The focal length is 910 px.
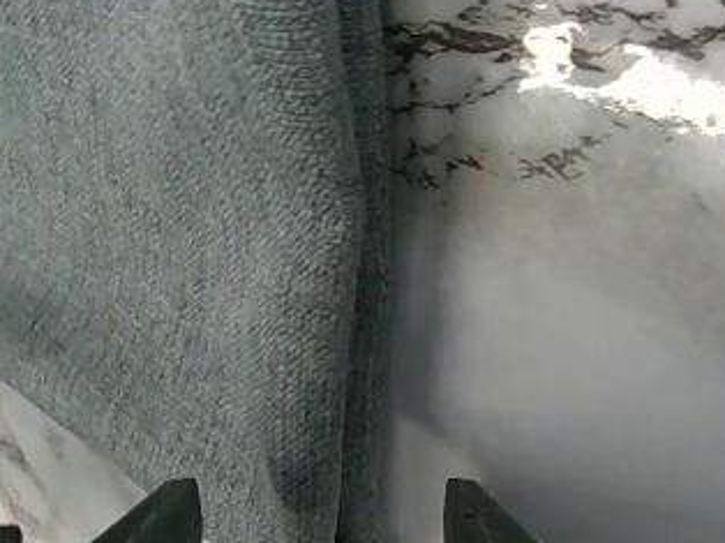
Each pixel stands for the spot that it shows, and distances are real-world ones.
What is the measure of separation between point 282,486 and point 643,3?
0.09 m

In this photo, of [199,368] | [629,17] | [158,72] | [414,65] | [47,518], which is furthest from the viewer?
[47,518]

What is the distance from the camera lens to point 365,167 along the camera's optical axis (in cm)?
13.0

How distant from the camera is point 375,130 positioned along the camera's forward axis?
5.05 inches

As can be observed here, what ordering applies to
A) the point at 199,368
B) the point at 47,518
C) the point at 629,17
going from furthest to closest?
the point at 47,518
the point at 199,368
the point at 629,17

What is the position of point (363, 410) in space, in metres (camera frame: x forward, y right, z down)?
(0.147, 0.000, 0.023)

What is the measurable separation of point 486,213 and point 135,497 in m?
0.17

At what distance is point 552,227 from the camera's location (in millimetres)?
121

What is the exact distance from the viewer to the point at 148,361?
0.18 meters

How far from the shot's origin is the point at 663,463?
0.398 ft

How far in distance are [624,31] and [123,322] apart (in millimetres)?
122

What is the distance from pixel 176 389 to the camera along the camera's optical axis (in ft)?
0.58

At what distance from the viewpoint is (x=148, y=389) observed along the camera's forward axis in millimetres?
185

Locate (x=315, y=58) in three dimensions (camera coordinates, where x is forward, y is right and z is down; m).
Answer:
(0.116, -0.006, -0.026)

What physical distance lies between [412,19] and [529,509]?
7.6cm

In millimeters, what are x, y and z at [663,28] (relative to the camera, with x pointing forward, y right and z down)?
(102, 33, -26)

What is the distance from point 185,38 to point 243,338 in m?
0.05

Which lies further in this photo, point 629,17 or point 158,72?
point 158,72

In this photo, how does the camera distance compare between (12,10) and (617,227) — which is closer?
(617,227)

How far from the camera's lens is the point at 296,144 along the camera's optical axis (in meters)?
0.12

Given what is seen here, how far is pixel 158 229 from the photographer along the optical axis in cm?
17.3

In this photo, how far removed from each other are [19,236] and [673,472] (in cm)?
16.1

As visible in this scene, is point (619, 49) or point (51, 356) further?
point (51, 356)
